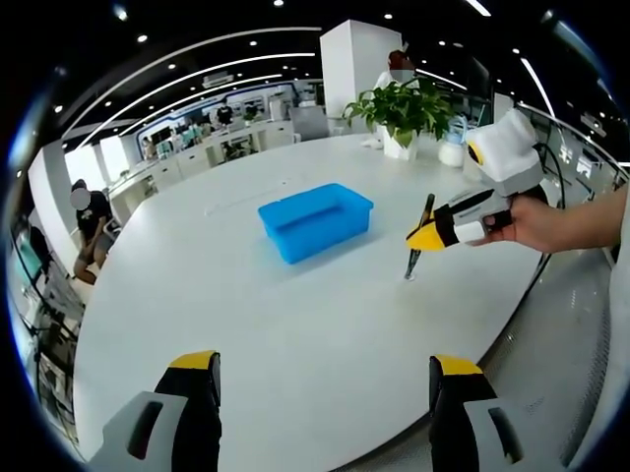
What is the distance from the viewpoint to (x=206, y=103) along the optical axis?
3.464 m

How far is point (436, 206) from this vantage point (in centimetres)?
41.7

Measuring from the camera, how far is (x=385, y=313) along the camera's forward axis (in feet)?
0.787

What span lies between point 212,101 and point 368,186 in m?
5.516

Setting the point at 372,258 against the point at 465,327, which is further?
the point at 372,258

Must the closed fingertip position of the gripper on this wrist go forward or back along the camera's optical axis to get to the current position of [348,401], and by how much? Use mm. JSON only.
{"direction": "forward", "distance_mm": 50}

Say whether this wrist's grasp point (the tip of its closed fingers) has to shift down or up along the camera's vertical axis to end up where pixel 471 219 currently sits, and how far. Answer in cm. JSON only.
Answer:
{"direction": "up", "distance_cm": 9.2}

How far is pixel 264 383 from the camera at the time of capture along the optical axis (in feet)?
0.605

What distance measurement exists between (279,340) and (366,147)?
2.850 feet

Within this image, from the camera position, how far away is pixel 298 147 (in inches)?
36.53

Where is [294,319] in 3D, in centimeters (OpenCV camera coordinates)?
(-3.9, 8.0, 24.5)

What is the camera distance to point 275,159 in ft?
2.579

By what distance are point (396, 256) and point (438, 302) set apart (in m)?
0.101

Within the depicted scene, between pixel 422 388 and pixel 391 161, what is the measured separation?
0.698m

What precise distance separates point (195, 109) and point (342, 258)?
222.80 inches

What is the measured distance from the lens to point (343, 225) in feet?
1.068

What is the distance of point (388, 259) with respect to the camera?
309mm

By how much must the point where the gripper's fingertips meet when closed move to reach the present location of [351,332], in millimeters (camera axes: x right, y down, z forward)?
(26, 32, 109)

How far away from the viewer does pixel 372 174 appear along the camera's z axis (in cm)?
57.0

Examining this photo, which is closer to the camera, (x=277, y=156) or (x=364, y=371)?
(x=364, y=371)

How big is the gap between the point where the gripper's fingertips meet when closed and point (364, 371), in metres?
0.103

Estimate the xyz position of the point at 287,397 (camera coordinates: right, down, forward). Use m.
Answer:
(-0.039, 0.146, 0.172)

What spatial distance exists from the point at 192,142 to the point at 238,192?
189.53 inches

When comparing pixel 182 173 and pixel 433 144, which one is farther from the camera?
pixel 182 173

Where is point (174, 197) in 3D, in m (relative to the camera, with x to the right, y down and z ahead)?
(-0.619, -0.233, 0.660)

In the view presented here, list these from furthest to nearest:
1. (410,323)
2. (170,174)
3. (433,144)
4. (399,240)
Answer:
(170,174) → (433,144) → (399,240) → (410,323)

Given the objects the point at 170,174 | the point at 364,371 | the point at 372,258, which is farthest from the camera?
the point at 170,174
